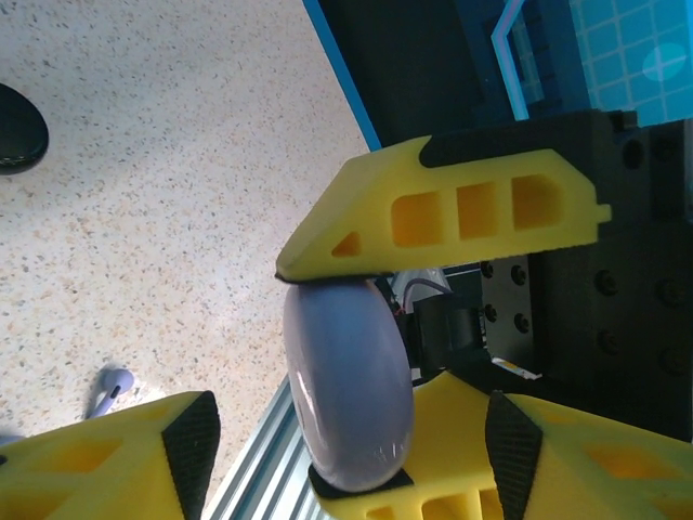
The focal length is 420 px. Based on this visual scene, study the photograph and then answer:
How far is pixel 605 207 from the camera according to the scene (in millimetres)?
85

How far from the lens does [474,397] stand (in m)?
0.126

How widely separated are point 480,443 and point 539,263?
5.8 cm

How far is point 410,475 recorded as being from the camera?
0.094 m

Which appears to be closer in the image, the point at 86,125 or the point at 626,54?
the point at 86,125

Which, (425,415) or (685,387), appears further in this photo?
(425,415)

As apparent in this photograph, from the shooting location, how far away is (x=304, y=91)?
50.9cm

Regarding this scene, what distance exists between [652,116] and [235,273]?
553 mm

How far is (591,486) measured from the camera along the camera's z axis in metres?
0.061

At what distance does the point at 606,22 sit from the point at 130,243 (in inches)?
22.94

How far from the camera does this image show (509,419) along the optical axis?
0.272 ft

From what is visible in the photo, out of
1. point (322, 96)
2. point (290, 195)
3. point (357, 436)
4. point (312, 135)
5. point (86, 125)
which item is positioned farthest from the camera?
point (322, 96)

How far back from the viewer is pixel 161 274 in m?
0.295

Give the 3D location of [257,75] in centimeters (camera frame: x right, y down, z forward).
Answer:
(-9.3, -19.1, 43.5)

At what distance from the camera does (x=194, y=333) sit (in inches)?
12.14

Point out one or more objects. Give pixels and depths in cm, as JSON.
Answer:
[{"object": "lavender charging case", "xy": [347, 401], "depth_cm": 7.6}]

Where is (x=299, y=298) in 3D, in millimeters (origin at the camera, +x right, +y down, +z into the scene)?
(-10, 8, 86)
